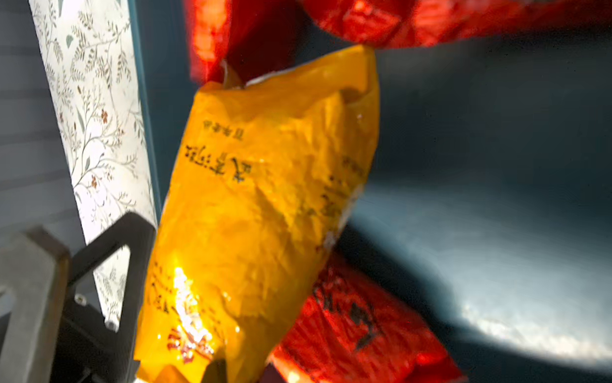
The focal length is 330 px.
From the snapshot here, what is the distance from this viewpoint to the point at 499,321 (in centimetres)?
13.0

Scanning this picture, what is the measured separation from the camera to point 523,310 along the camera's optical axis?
0.126 m

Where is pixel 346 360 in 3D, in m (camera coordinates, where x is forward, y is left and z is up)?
(0.120, -0.012, -0.054)

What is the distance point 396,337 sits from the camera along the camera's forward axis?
0.126 meters

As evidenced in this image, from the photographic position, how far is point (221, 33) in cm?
10.1

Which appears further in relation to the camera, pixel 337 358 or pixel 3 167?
pixel 3 167

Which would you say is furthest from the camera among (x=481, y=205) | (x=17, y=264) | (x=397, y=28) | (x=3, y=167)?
(x=3, y=167)

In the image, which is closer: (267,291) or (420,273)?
(267,291)

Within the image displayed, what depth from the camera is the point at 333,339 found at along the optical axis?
0.123m

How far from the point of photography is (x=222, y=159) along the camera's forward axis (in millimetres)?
83

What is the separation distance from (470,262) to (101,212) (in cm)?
36.4

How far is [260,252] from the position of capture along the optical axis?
79mm

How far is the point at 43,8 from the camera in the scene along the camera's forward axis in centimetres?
33.5

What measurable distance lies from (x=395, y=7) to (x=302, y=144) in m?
0.049

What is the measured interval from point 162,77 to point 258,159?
69 mm

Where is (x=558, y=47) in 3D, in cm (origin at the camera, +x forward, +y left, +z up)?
(10.6, -6.5, 3.6)

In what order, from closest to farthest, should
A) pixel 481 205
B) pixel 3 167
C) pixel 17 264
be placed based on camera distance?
pixel 17 264 < pixel 481 205 < pixel 3 167

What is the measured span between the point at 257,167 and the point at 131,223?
0.327 ft

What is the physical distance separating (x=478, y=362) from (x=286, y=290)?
0.301 ft

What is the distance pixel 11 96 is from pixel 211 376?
50.0 cm

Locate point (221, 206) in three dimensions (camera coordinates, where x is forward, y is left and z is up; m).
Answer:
(0.081, 0.022, -0.004)

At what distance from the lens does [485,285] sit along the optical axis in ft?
0.428

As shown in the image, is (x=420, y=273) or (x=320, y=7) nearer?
(x=320, y=7)
